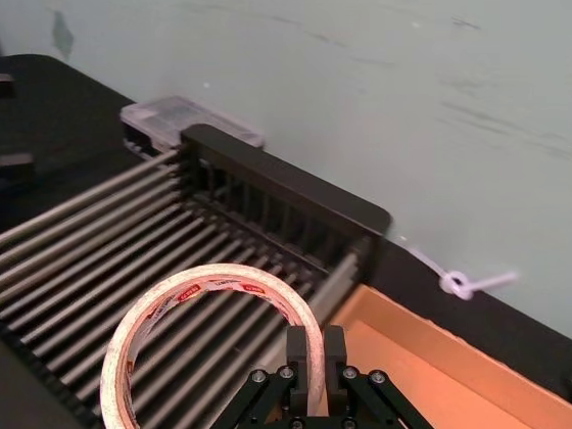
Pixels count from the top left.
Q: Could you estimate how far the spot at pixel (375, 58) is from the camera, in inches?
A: 13.5 inches
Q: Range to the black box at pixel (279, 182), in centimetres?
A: 33.5 centimetres
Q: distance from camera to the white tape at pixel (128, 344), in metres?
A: 0.178 metres
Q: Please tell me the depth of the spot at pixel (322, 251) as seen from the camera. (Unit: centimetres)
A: 35.8 centimetres
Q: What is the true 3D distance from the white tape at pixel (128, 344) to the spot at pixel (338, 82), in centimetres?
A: 29.6 centimetres
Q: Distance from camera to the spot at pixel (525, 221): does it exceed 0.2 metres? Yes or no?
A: yes
